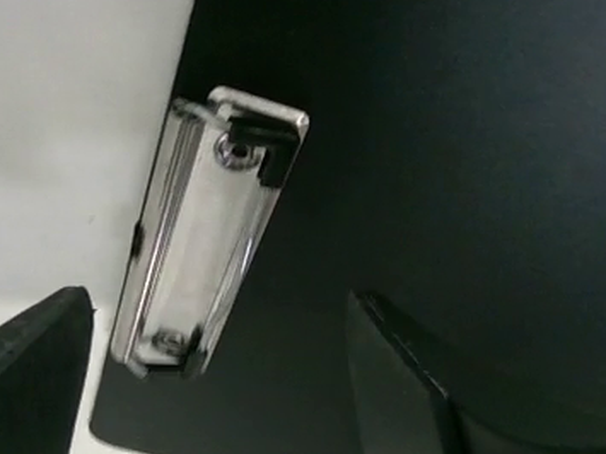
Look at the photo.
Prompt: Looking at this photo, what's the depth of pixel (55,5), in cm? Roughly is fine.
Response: 13cm.

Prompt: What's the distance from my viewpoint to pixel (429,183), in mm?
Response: 155mm.

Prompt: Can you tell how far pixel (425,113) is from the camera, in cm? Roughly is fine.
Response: 14cm.

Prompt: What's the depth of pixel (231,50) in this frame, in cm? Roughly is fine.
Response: 14cm.

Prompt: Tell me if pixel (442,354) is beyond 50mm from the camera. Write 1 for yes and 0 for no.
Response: 1

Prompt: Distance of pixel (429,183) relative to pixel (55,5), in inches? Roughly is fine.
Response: 4in.

